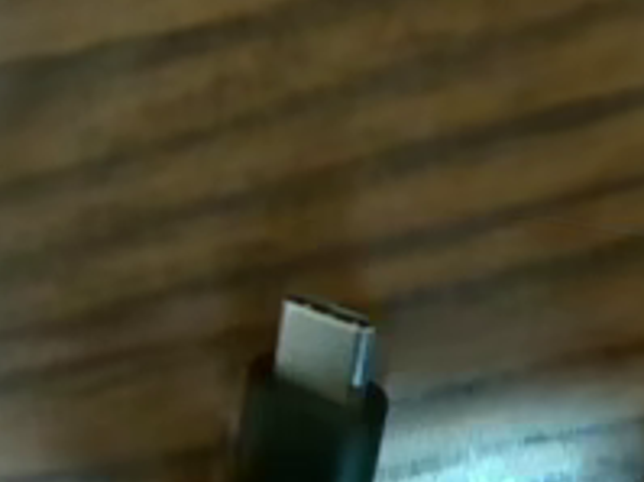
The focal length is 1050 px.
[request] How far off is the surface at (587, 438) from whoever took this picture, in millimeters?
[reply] Approximately 96mm.
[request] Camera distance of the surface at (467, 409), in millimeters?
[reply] The depth is 96mm.
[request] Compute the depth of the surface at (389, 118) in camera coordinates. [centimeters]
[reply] Roughly 8.6cm from the viewpoint.
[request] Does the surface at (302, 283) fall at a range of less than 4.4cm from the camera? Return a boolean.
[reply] false
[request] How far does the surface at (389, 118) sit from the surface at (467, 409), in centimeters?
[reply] Just about 2.8cm.
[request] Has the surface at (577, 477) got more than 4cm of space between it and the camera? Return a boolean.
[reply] true
